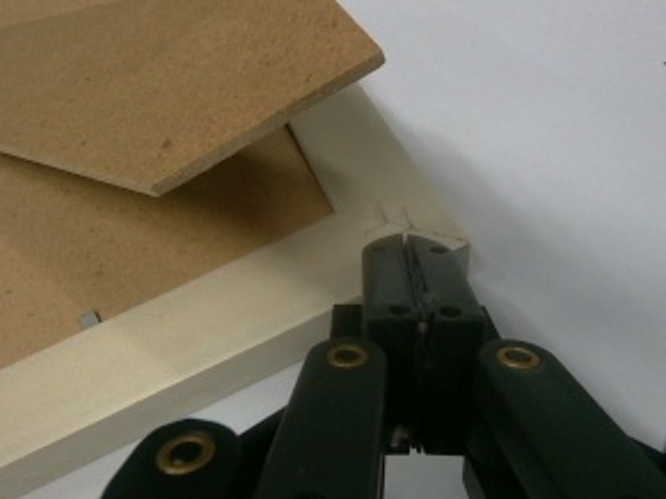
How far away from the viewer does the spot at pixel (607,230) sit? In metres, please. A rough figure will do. 0.12 m.
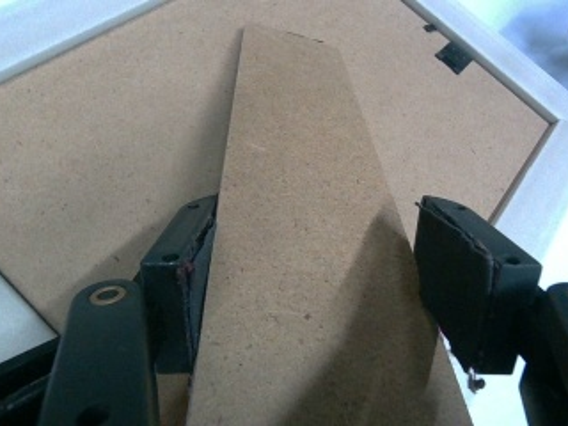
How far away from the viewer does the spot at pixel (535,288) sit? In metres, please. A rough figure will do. 0.07 m.
